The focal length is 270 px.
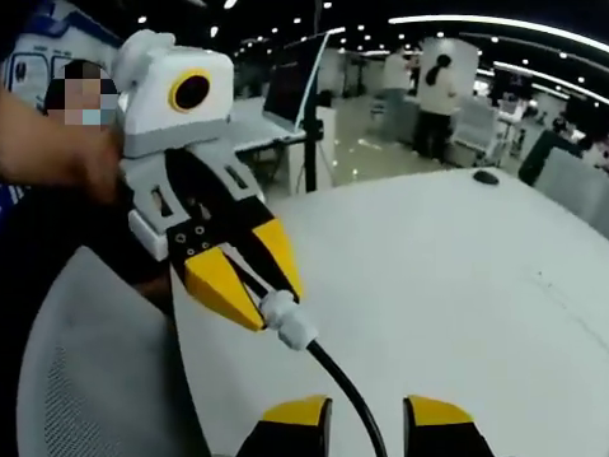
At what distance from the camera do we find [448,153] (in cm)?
315.9

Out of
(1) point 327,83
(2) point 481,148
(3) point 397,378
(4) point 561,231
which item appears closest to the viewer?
(3) point 397,378

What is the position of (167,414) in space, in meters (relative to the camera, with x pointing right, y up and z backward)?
(-0.171, -0.197, -0.225)

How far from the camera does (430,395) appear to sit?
22.7cm

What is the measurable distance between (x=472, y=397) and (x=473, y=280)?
21.5cm

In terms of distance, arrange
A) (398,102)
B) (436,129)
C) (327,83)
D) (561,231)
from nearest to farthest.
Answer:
(561,231) < (436,129) < (398,102) < (327,83)

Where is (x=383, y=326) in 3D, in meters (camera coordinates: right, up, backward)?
(0.098, -0.124, -0.315)

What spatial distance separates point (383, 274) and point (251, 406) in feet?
0.890

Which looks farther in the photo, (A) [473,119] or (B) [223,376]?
(A) [473,119]

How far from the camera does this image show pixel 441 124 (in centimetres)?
309.5

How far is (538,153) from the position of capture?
162.0cm

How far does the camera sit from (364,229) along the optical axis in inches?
19.88

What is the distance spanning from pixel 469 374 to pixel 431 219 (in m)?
0.369

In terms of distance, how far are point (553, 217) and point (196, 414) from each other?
101.2 cm

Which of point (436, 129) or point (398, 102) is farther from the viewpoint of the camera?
point (398, 102)

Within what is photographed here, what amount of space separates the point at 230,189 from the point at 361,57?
19.543 feet

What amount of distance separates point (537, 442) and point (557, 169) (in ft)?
3.435

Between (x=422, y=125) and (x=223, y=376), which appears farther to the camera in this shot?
(x=422, y=125)

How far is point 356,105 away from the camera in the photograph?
4.770m

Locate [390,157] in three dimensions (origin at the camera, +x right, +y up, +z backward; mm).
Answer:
(1117, 983, -3406)

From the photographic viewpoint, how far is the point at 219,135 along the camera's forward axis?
0.585 ft

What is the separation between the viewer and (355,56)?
188.96 inches

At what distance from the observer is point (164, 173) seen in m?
0.149
